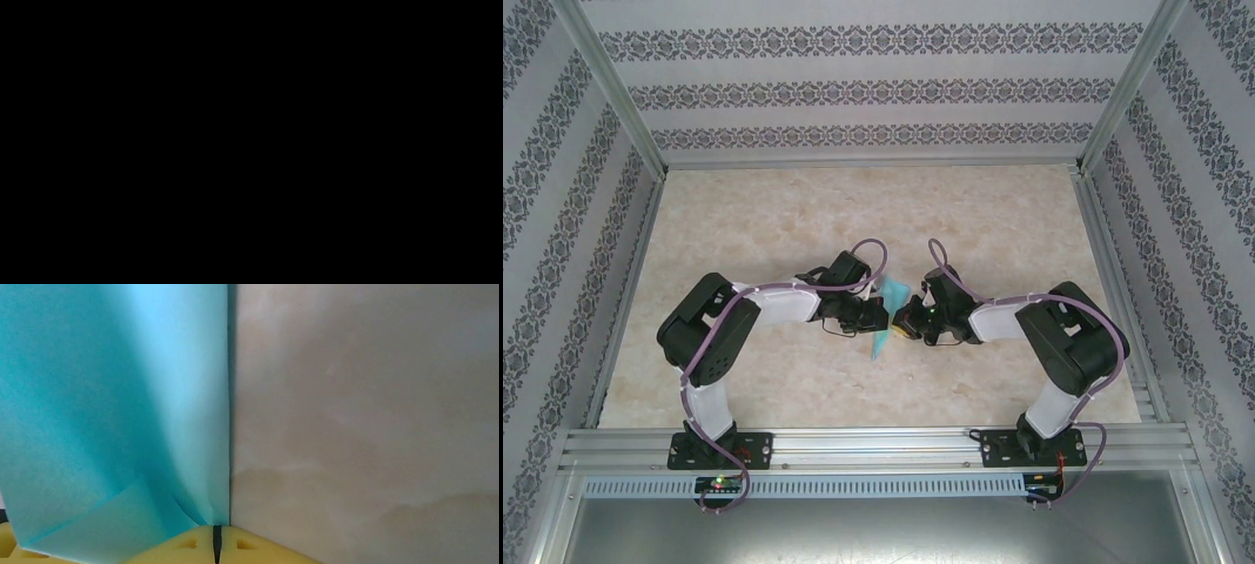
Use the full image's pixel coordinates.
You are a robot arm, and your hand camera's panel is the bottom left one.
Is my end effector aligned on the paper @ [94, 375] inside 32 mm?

No

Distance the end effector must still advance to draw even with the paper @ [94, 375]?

0.7 cm

